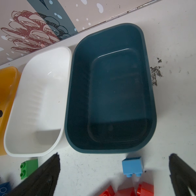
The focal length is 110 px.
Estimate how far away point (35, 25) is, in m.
0.40
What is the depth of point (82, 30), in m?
0.42
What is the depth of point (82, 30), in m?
0.42
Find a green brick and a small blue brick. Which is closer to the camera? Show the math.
Green brick: pixel (28, 167), depth ≈ 25.1 cm
Small blue brick: pixel (132, 165), depth ≈ 18.1 cm
Comparison: 18.1 < 25.1
Closer: small blue brick
